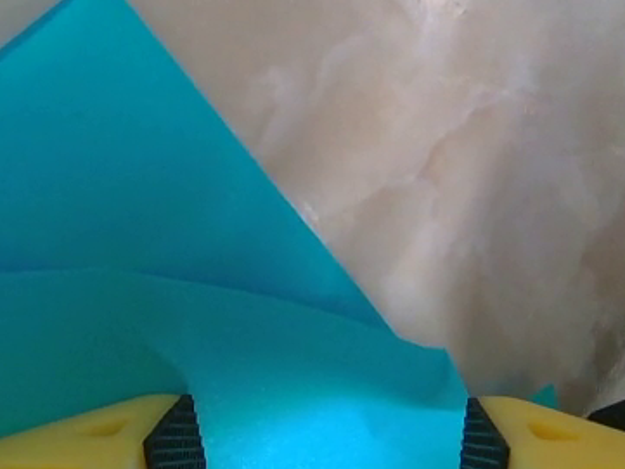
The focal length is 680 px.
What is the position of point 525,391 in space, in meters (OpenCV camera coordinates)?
(0.043, 0.031, 0.139)

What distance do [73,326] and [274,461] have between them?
3.9 centimetres

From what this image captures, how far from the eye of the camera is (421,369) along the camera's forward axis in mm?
118

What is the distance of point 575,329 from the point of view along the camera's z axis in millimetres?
144

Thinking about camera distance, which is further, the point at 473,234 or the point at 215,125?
the point at 473,234

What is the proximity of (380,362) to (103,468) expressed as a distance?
52 mm

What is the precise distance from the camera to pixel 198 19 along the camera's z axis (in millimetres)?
84

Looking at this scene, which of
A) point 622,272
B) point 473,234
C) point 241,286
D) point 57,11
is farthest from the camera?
point 622,272

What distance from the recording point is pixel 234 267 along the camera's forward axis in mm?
94

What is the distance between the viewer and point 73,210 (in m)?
0.080

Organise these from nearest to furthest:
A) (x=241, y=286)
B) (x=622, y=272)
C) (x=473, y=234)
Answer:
1. (x=241, y=286)
2. (x=473, y=234)
3. (x=622, y=272)

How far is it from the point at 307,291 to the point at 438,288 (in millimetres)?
28

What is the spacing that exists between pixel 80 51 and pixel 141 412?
0.043m

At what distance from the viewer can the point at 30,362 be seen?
8.0cm

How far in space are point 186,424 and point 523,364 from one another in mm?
73

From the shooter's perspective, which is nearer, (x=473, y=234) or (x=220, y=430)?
(x=220, y=430)

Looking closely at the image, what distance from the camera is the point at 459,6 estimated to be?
0.106 m

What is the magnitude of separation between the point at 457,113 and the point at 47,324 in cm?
7.0

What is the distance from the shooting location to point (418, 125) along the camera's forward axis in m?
0.107

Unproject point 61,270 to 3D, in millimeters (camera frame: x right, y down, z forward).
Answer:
(-29, 4, 81)

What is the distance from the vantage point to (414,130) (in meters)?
0.107

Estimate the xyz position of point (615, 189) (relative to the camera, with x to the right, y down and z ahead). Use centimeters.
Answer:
(6.3, -0.9, 14.0)

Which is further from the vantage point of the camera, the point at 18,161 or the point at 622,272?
the point at 622,272
